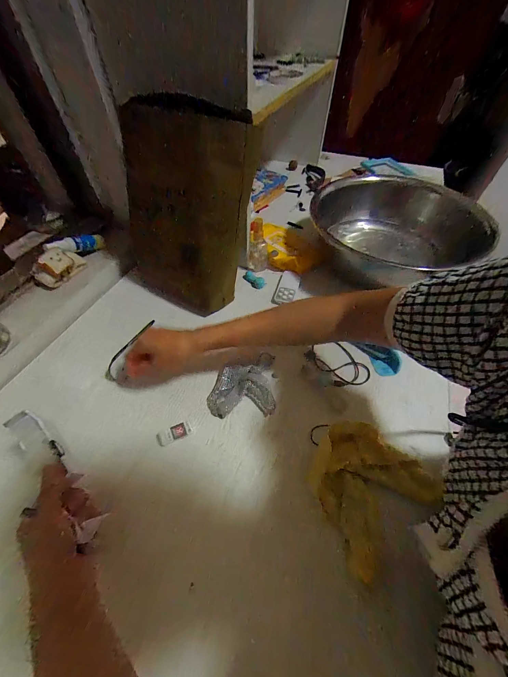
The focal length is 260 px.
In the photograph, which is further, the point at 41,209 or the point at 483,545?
the point at 41,209

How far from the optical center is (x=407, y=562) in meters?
0.288

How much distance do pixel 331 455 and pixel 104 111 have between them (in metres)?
0.696

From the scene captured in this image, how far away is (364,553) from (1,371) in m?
0.618

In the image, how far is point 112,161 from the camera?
0.541 meters

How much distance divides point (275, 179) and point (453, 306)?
0.792 metres

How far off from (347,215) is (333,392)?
0.498 metres

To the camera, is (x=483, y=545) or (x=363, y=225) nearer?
(x=483, y=545)

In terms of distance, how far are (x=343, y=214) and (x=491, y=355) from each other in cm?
60.7

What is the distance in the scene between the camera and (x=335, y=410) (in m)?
0.419

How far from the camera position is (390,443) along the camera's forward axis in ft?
1.252

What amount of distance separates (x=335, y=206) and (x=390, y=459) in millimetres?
599

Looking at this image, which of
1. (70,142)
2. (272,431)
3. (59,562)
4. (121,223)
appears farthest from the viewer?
(121,223)

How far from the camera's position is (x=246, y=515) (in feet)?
1.113

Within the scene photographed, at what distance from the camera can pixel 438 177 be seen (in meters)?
1.053

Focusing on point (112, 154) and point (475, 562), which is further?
point (112, 154)

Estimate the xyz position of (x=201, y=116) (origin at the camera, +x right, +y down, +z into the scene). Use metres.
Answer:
(-0.072, -0.306, 0.358)

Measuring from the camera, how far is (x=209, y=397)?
16.88 inches

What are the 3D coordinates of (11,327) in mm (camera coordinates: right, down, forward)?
(-431, -20, 462)

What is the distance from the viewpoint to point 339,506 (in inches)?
13.22

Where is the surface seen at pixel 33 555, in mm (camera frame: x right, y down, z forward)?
(-208, 205, 245)

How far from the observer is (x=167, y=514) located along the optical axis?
33.1 centimetres

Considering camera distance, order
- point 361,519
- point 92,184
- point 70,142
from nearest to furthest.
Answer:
point 361,519
point 70,142
point 92,184
